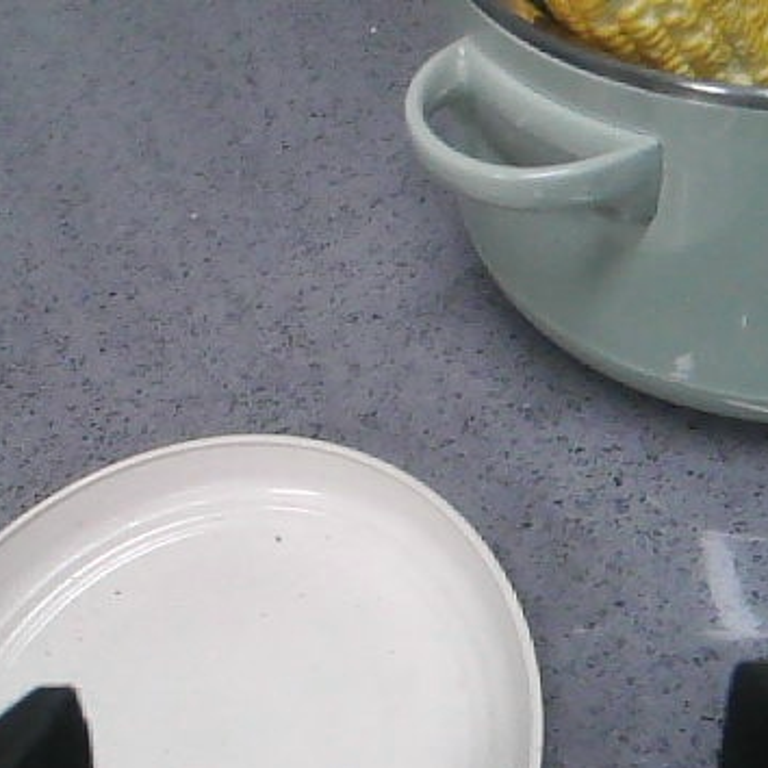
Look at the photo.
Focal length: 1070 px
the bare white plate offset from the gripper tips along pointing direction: 208 mm
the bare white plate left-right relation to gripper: left
